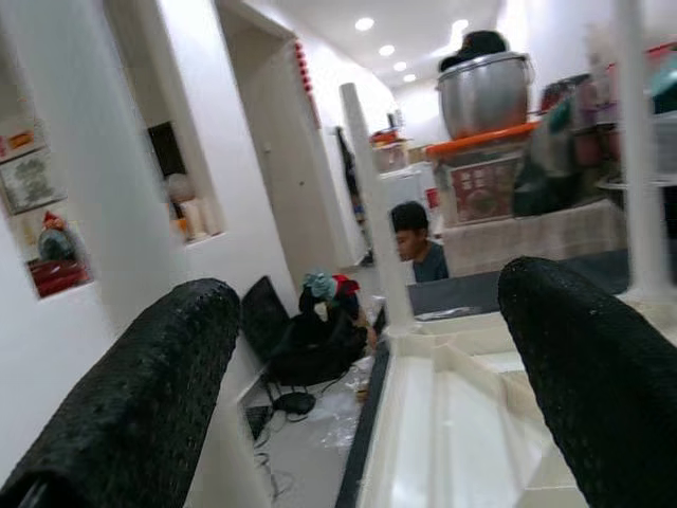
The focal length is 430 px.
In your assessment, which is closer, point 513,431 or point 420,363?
point 513,431

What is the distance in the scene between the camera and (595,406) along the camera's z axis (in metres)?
0.068

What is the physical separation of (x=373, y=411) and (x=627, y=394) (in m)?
0.465

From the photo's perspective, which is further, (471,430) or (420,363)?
(420,363)

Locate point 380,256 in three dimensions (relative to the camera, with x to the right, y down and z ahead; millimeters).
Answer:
(52, 6, 598)

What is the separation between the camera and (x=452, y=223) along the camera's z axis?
1356mm

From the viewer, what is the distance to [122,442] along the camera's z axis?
5.6cm

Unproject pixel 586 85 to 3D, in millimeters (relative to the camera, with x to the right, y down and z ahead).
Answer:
(697, -477, 1227)

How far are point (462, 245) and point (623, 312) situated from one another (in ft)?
4.264

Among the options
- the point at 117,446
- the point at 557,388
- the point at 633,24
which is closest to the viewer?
the point at 117,446

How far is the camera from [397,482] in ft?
1.198

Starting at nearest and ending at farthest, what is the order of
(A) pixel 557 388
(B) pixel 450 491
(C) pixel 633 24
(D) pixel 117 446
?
1. (D) pixel 117 446
2. (A) pixel 557 388
3. (B) pixel 450 491
4. (C) pixel 633 24

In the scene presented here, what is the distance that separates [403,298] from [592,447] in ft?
1.804

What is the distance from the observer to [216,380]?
88 millimetres

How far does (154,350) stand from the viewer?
0.067 meters

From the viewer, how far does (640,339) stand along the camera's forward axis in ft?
0.209

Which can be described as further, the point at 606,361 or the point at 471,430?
the point at 471,430

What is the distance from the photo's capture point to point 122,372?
0.205 feet

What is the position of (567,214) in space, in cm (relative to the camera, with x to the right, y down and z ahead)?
(64.0, -10.8, 122.6)

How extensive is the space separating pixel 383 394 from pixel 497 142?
3.189 feet

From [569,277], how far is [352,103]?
49.9cm

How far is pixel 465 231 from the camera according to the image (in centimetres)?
131.5

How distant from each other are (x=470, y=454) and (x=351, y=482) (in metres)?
0.111
